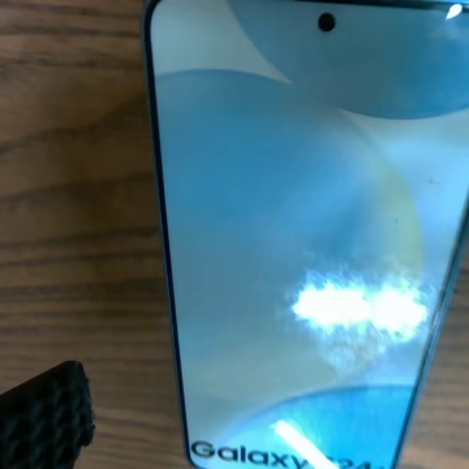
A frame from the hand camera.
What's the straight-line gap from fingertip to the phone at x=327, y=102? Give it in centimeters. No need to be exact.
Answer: 6 cm
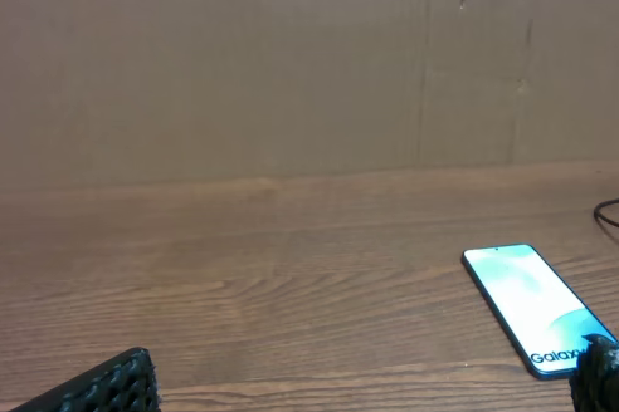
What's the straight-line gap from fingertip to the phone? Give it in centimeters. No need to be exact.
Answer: 29 cm
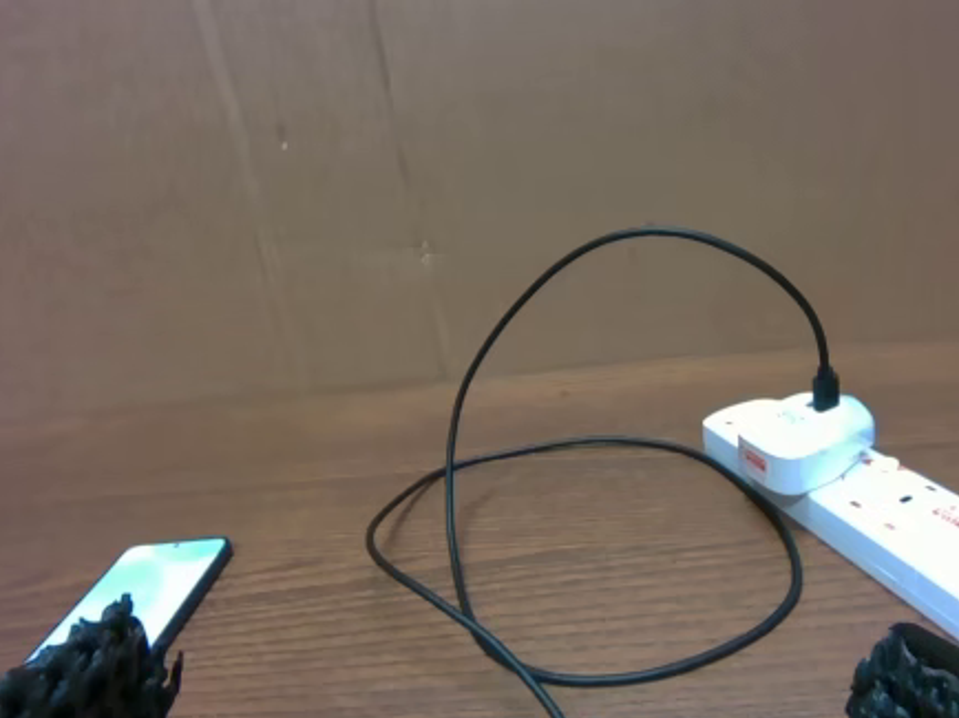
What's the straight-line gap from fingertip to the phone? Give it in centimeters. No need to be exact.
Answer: 41 cm
